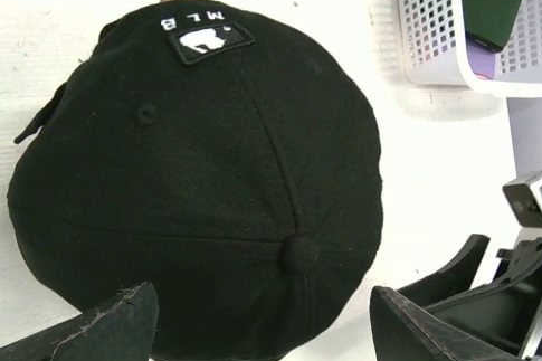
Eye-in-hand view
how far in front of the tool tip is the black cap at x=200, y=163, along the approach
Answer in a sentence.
The approach depth from the fingertips to the black cap at x=200, y=163 is about 0.042 meters.
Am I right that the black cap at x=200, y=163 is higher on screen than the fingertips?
Yes.
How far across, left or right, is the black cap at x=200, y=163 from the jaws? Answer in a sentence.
Laterally, the black cap at x=200, y=163 lies away from the gripper tips by 0.023 meters left.
